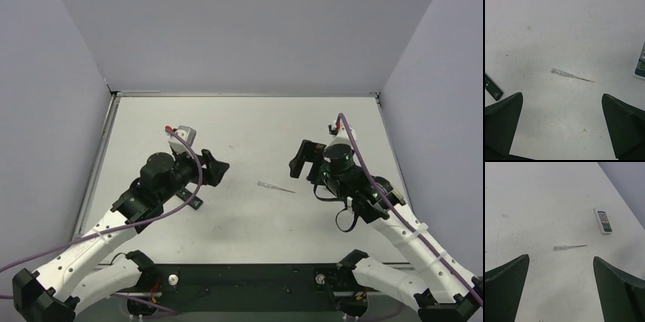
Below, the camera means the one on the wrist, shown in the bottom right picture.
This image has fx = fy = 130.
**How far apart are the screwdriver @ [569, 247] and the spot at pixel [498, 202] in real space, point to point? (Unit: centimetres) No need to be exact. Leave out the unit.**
28

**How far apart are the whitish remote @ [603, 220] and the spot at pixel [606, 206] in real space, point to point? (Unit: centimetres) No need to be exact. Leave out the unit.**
12

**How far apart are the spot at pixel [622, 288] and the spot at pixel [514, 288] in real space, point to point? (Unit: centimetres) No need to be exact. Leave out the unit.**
8

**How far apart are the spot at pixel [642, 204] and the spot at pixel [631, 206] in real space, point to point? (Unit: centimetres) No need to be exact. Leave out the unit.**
6

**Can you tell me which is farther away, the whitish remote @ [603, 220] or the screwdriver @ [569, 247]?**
whitish remote

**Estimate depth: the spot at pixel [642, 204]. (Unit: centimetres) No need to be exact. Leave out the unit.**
68

